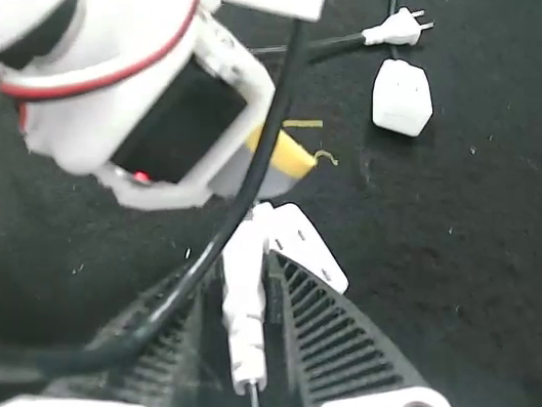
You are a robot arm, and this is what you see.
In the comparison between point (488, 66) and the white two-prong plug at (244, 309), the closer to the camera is the white two-prong plug at (244, 309).
